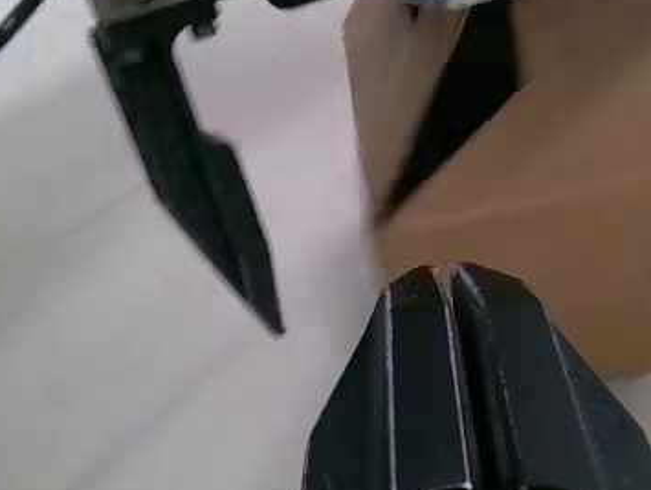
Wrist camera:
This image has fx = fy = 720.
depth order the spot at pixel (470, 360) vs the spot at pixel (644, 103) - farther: the spot at pixel (644, 103)
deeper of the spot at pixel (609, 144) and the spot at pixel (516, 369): the spot at pixel (609, 144)
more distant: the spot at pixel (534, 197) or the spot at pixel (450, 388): the spot at pixel (534, 197)
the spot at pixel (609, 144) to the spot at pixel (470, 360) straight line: 3 in
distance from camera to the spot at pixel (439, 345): 3 in
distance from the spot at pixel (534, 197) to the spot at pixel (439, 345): 3 in
